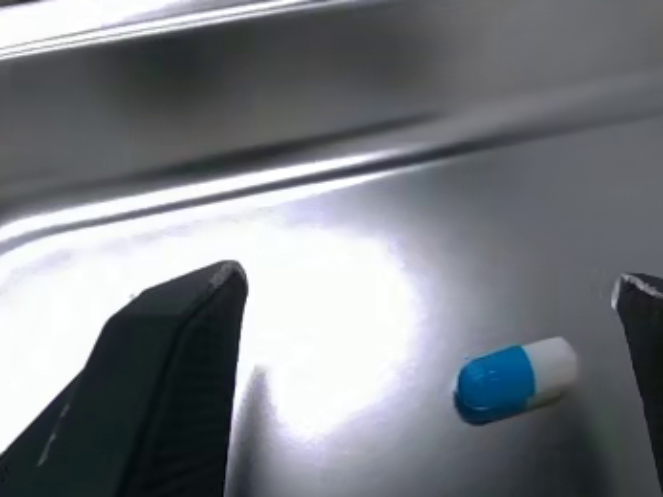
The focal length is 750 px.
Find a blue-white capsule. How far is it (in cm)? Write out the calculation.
Location: (518, 379)
Edges: (456, 399), (577, 359)
Span in pixels = √((577 − 456)² + (399 − 359)²) = 127 px
True span ≈ 2.0 cm
Depth = focal length × true span ÷ span in pixels = 750 × 2.0 ÷ 127 = 11.8 cm
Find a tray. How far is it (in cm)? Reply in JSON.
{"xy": [434, 136], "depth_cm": 13.2}
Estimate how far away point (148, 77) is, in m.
0.118
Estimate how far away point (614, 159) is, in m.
0.135
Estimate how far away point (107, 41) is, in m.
0.114
